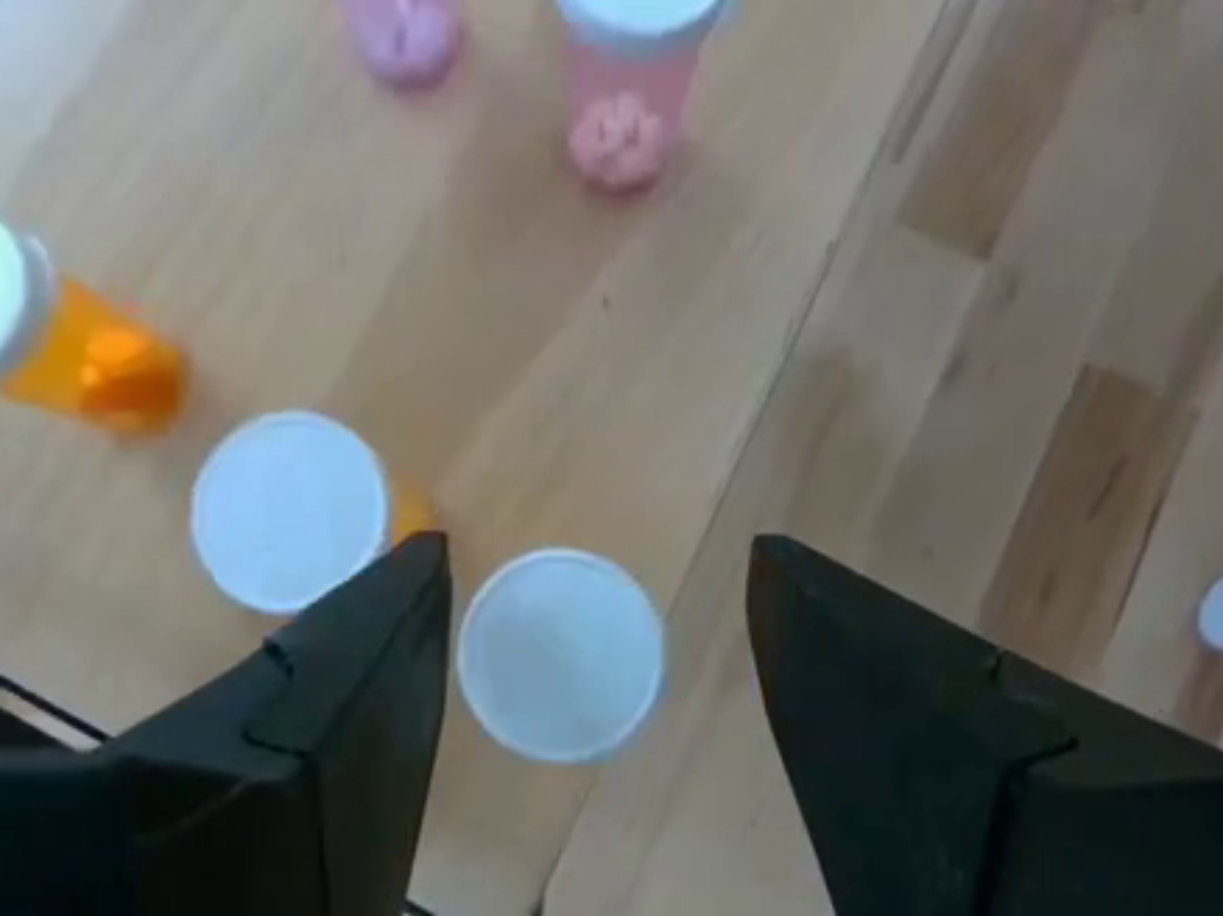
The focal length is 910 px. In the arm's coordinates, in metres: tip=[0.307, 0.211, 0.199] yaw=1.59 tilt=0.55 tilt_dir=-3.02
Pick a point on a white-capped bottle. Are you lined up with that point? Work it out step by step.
White-capped bottle: at (557, 652)
Where the gripper would land: (616, 578)
Error right in the picture ≈ -0.007 m
Error up in the picture ≈ -0.009 m
Picture right, in the arm's axes = (cos(yaw), sin(yaw)) = (cos(1.59), sin(1.59)) = (-0.019, 1.000)
Picture up, in the arm's axes = (-sin(yaw), cos(yaw)) = (-1.000, -0.019)
Move = error right × picture right + error up × picture up = -0.007 × (-0.019, 1.000) + (-0.009) × (-1.000, -0.019) = (0.009, -0.007) m
Goal = tip + move = (0.307, 0.211) + (0.009, -0.007) = (0.316, 0.204) m
Length of the move = √(0.009² + (-0.007)²) = 0.011 m
Lined up (within 0.02 m)? 0.011 < 0.02, so yes
